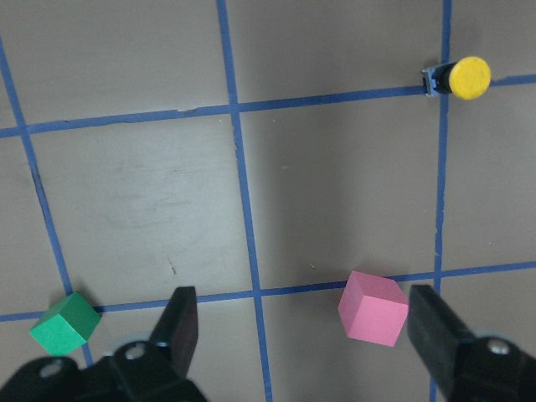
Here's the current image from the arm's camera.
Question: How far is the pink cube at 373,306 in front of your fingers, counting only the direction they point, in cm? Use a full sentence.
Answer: Depth-wise, along the approach, the pink cube at 373,306 lies in front of the fingers by 27.8cm.

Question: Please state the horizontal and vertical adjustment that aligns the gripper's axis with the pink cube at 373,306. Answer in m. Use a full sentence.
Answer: To center the pink cube at 373,306 on the tool axis, the gripper moves 0.097m right and 0.146m down.

